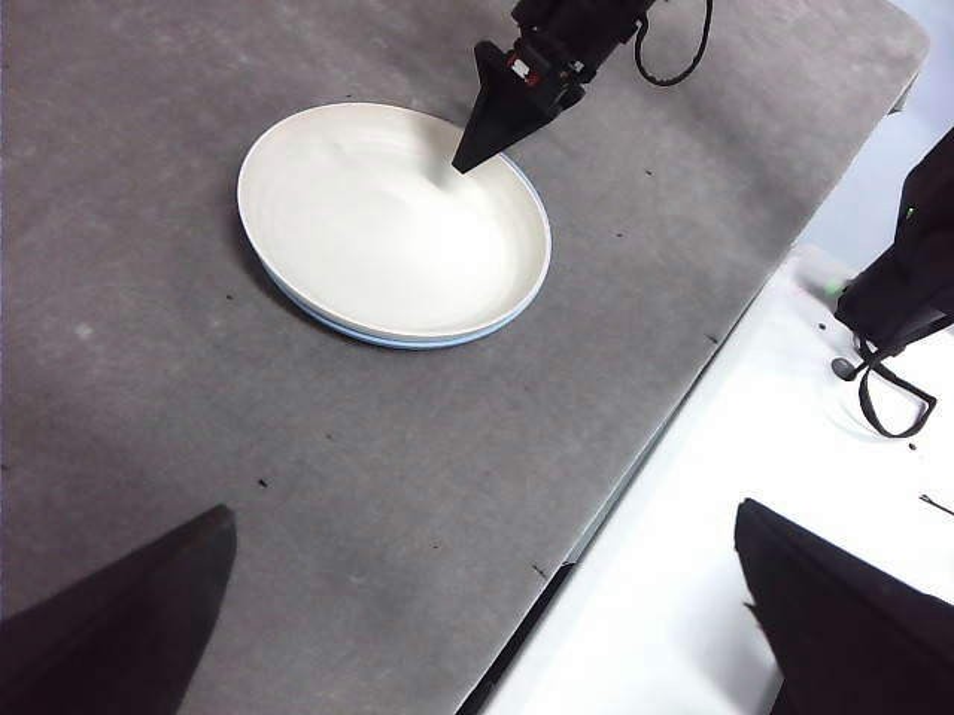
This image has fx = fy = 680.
Q1. How far does the camera sit from the white plate @ [391, 221]? Answer in a sentence.
A1. The depth is 466 millimeters.

Q2. What's the actual width across the white plate @ [391, 221]? Tell me briefly.
A2. Something like 204 millimeters.

